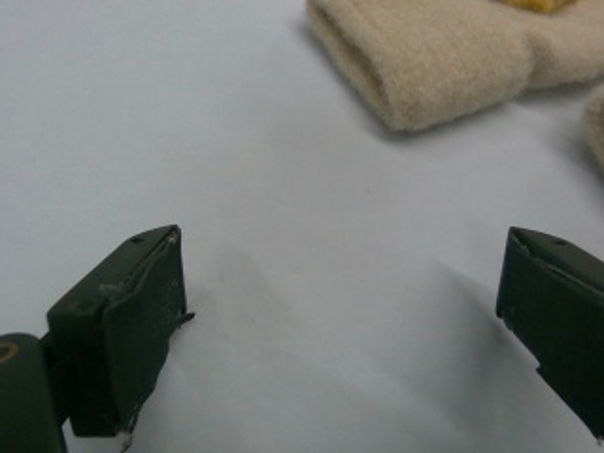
Between the spot at pixel (506, 97) and the spot at pixel (380, 270), the greater distance from the camera belongs to the spot at pixel (506, 97).
Between the spot at pixel (518, 418) and the spot at pixel (85, 134), the greater distance from the camera belongs to the spot at pixel (85, 134).
Between the spot at pixel (6, 321) and the spot at pixel (133, 146), the greater distance from the camera belongs to the spot at pixel (133, 146).
The spot at pixel (499, 174) has a depth from the camera of 5.1 inches.
Between the spot at pixel (6, 321) and the spot at pixel (380, 270), the distance is 3.8 inches.
